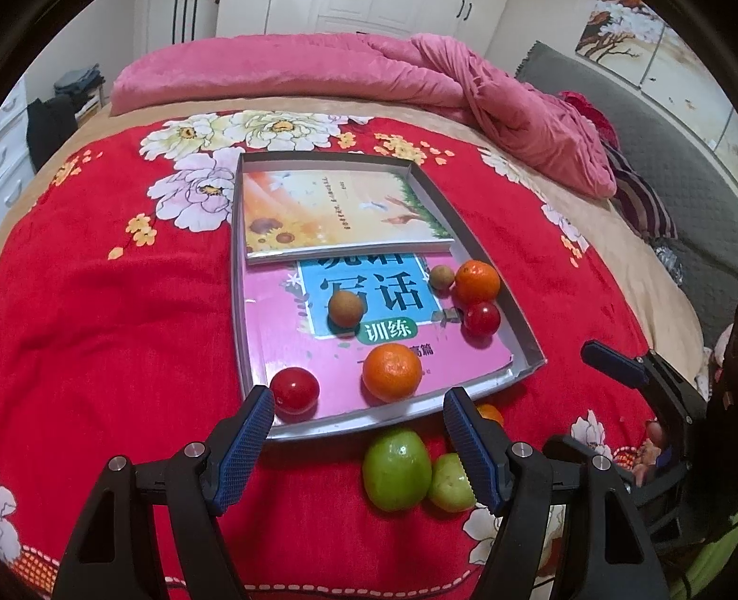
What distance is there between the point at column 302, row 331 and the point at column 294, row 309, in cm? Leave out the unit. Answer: 2.0
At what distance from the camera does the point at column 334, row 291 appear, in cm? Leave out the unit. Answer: 23.4
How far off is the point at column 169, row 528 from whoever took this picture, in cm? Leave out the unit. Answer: 10.2
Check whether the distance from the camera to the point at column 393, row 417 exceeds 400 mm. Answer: no
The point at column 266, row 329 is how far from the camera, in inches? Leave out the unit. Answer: 7.8
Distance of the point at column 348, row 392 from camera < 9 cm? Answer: no
